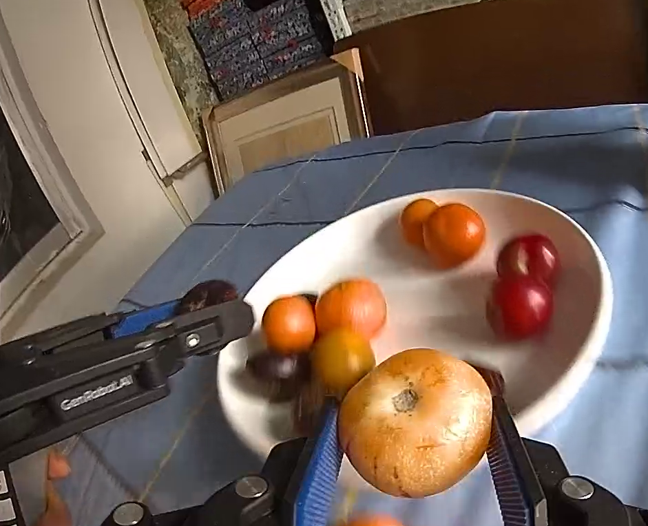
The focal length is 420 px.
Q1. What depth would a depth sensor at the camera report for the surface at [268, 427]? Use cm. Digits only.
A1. 23.5

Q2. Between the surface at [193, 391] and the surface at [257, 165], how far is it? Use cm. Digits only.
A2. 119.8

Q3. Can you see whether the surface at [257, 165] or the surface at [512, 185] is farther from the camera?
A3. surface at [257, 165]

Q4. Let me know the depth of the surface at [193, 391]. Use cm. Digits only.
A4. 33.0

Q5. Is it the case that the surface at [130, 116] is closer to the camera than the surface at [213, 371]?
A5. Nope

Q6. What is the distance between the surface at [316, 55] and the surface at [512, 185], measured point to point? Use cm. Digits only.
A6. 111.3

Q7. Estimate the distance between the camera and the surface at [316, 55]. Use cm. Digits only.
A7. 128.6

